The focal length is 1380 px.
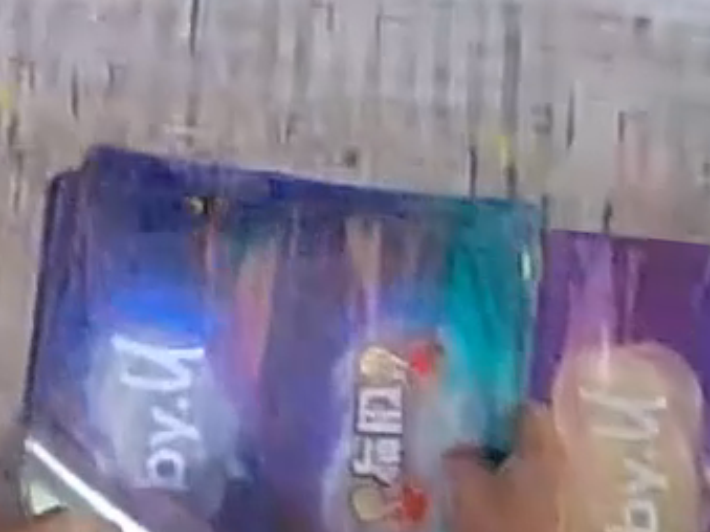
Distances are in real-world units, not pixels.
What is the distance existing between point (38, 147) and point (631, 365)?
1.391 ft

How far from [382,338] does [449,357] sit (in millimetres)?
45

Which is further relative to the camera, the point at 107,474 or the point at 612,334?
the point at 612,334

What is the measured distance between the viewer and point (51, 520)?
777 millimetres

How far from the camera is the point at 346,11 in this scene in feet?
3.255

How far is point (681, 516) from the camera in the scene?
0.934 m

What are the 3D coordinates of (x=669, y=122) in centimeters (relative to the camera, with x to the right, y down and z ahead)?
(21.9, -10.1, 101.1)

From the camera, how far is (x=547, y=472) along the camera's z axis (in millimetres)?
869

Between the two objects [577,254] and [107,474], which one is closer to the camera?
[107,474]

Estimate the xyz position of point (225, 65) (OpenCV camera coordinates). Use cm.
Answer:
(-9.1, -13.9, 96.5)

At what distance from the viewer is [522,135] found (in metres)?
0.988

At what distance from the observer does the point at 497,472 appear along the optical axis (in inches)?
32.97

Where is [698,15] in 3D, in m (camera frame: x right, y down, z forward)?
(0.244, -0.179, 1.035)

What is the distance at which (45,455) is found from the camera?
855mm

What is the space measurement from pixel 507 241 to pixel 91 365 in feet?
0.941

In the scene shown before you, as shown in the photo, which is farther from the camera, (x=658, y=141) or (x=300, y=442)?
(x=658, y=141)

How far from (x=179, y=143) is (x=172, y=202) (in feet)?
0.140

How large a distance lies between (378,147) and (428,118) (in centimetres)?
4.3

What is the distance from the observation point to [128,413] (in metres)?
0.879

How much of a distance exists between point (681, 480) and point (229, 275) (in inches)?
12.90

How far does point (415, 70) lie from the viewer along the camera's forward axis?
3.243 ft
